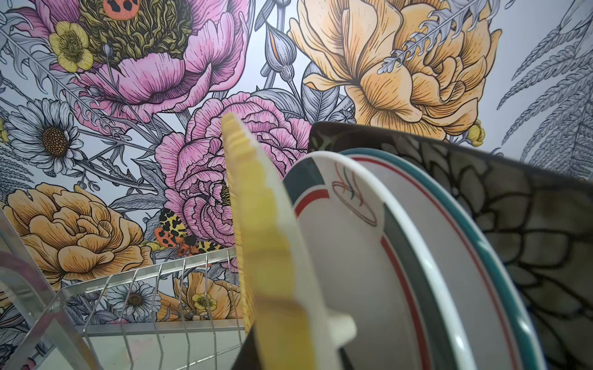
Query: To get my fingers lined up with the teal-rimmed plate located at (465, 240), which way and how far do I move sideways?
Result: Right: 6.5 centimeters.
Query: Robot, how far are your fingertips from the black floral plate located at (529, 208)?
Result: 9.6 centimeters.
